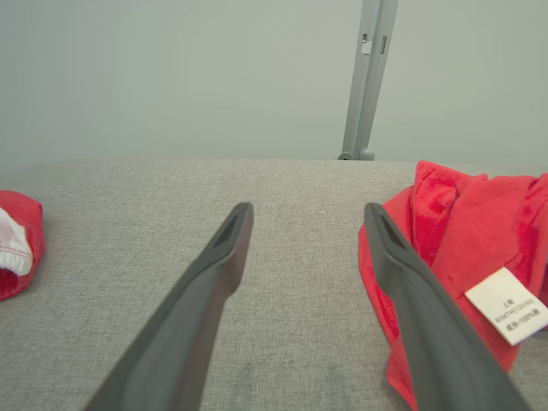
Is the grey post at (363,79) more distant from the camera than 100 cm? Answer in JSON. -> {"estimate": false}
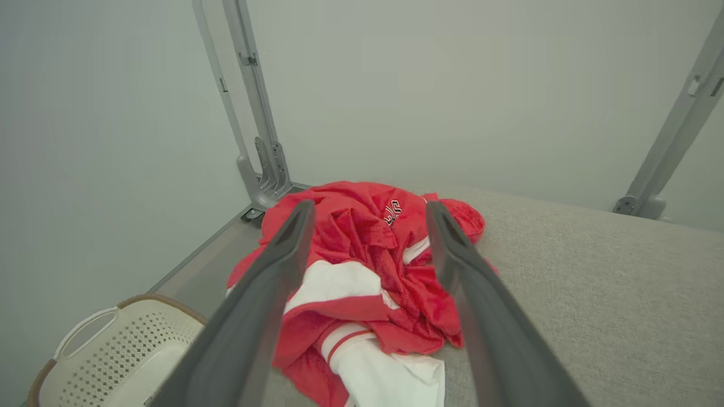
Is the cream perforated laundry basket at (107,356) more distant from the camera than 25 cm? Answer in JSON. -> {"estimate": true}
